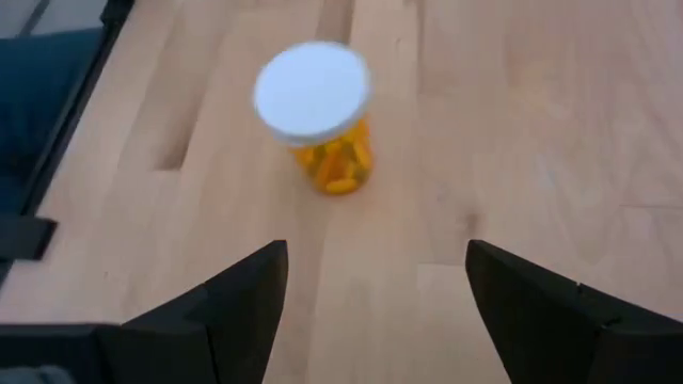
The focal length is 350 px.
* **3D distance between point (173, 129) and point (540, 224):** 22 cm.
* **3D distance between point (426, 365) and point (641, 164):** 14 cm.
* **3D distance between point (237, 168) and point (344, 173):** 7 cm.
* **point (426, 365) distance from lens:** 15 cm.
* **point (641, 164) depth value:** 16 cm.
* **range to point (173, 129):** 22 cm.
